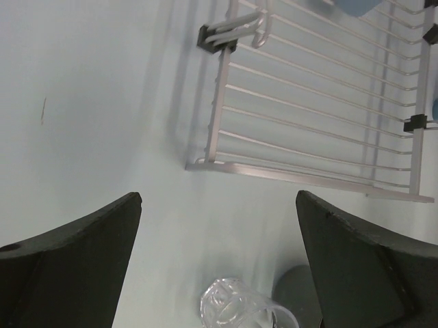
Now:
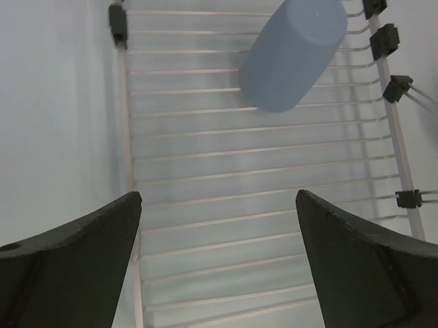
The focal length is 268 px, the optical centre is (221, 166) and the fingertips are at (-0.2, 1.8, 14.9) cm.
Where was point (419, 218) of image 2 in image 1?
[421, 137]
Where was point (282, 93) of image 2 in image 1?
out of view
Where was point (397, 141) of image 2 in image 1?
[423, 76]
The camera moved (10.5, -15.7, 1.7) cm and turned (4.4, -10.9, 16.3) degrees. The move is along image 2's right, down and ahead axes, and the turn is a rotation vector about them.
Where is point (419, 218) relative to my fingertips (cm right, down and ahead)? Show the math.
Same point in image 1: (421, 137)
Lens distortion: small
With the camera's turn undone = (421, 137) rotated by (-4.4, 10.9, -16.3) degrees = (493, 82)
Shift in y = 82 − 218 = -136 px
Pixels from centre = 82 − 166 = -84 px
Depth = (focal length × move down − pixels from centre × move ahead) ÷ shift = (268 × (-15.7) − (-84) × 1.7) ÷ (-136) = (-4207.6 − (-142.8)) ÷ (-136) = -4064.8 ÷ (-136) = 29.9 cm
Right of the camera ≈ 22.4 cm
Down from the camera ≈ 5.9 cm
From the fingertips = (right, down, depth) − fingertips = (22.4, 5.9, 29.9) − (-0.2, 1.8, 14.9) = (22.6, 4.1, 15.0) cm
Between the fingers? no
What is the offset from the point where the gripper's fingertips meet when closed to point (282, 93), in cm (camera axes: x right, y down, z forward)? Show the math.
Same point in image 1: out of view, so can't triangulate
Depth by eye ≈ 26.2 cm
Right of the camera = (x − centre x) × depth ÷ focal length = (282 − 221) × 26.2 ÷ 268 = 6.0 cm
Down from the camera = (y − centre y) × depth ÷ focal length = (93 − 166) × 26.2 ÷ 268 = -7.1 cm
From the fingertips = (right, down, depth) − fingertips = (6.0, -7.1, 26.2) − (-0.2, 1.8, 14.9) = (6.2, -8.9, 11.3) cm
Between the fingers? no
